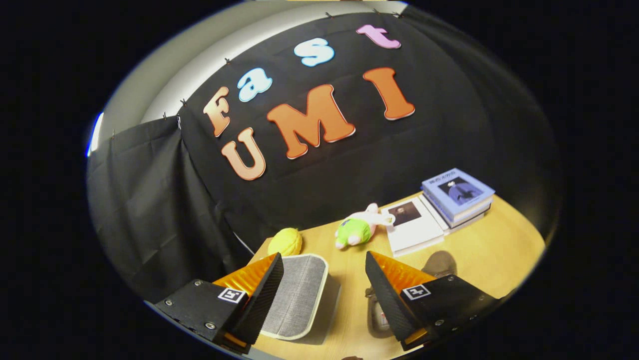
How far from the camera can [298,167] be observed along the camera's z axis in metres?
0.817

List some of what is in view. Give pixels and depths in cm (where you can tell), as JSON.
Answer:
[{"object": "plush toy", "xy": [359, 228], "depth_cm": 48.1}, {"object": "storage box", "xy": [294, 294]}, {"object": "black cloth wall", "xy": [149, 210]}, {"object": "yellow textured ball", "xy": [285, 241], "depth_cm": 60.6}, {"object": "white book", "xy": [414, 228], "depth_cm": 44.0}]

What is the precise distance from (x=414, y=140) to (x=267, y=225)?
102.2 centimetres

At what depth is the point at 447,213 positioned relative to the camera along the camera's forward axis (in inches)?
14.05

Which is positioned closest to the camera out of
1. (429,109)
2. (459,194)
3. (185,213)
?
(459,194)

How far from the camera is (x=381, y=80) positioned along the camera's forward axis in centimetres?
57.6

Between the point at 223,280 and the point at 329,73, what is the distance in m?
0.889

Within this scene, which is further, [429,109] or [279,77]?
[279,77]

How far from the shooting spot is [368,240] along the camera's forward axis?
0.541m

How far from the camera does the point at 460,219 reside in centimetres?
32.4

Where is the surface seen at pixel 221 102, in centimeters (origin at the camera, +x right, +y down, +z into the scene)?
(-67.2, -62.9, 77.9)

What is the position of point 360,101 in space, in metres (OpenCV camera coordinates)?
(0.167, -0.442, 0.640)

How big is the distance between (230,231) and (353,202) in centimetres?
92.6

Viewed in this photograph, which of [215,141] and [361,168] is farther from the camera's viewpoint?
[215,141]

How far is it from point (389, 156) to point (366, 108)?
0.274 meters

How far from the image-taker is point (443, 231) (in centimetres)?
36.5

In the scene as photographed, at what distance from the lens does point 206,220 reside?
0.917 metres

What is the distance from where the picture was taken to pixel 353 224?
494mm
